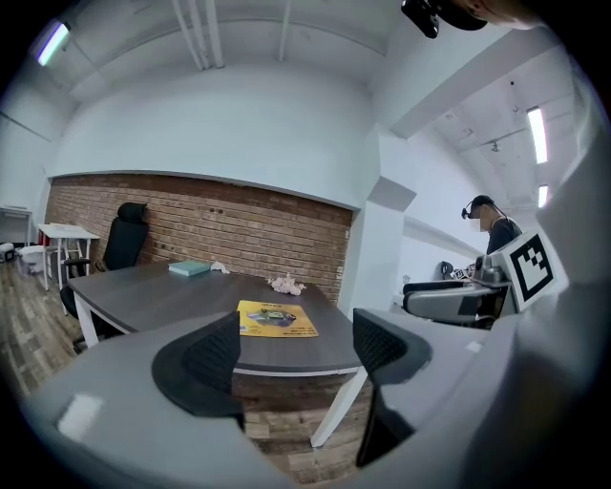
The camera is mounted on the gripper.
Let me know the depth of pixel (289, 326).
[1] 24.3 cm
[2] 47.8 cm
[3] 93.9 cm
2

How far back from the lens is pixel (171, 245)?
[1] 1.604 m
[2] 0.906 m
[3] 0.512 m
2

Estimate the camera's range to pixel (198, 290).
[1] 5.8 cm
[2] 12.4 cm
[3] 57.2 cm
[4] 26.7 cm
3

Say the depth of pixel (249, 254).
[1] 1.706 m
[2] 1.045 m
2

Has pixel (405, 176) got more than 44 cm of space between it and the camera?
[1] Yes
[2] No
1

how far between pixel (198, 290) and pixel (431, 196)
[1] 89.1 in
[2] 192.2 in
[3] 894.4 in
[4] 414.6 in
1

